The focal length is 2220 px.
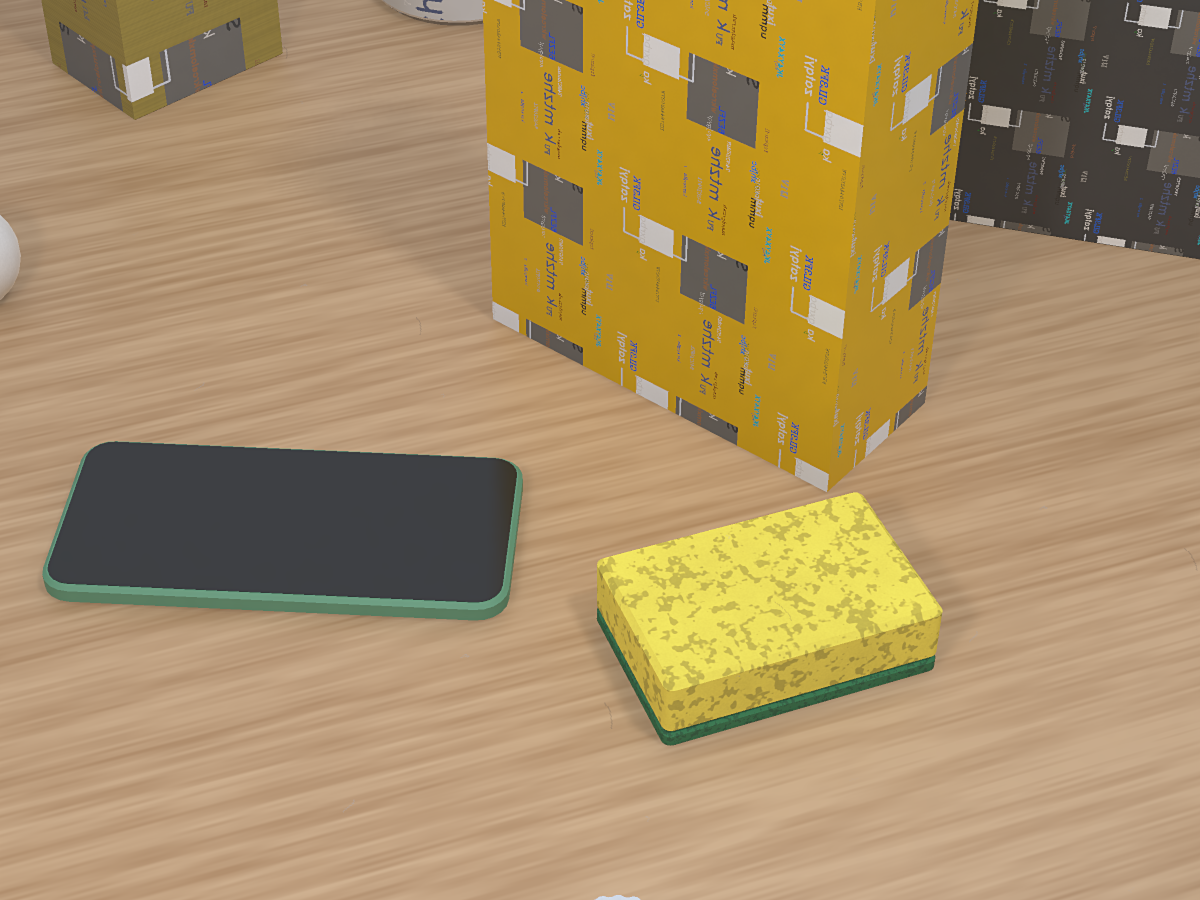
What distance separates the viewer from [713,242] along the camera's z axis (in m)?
0.763

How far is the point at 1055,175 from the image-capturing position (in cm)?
89.3

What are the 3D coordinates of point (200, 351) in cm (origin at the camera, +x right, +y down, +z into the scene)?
(-15.3, -3.8, 85.3)

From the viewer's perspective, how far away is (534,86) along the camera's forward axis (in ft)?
2.563

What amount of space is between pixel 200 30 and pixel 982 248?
35.3cm

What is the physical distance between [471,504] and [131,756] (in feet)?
0.491

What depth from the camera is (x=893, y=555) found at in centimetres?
72.9

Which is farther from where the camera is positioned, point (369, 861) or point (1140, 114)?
point (1140, 114)

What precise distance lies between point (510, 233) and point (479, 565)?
144 mm

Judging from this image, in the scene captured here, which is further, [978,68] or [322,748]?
[978,68]

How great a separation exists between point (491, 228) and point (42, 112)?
0.256 m

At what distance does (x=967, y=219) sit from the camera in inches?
36.13

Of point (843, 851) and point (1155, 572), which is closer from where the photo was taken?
point (843, 851)

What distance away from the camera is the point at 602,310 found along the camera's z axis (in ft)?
2.695

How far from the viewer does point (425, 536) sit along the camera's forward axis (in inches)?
30.09

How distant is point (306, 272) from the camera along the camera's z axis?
0.891 meters

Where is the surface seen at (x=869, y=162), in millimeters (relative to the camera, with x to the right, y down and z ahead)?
(86, -91, 706)
